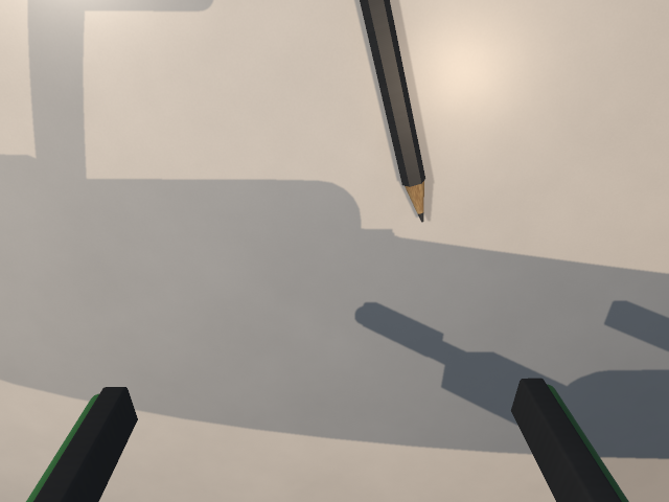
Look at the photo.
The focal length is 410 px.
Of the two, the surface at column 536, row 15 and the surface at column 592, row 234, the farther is the surface at column 592, row 234.
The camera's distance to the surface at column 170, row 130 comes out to 7.1 in.
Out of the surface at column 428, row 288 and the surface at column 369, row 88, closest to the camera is the surface at column 369, row 88.
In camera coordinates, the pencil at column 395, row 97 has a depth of 6.5 in.
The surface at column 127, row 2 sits 6.2 in from the camera.
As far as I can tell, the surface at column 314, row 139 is 7.2 in from the camera.
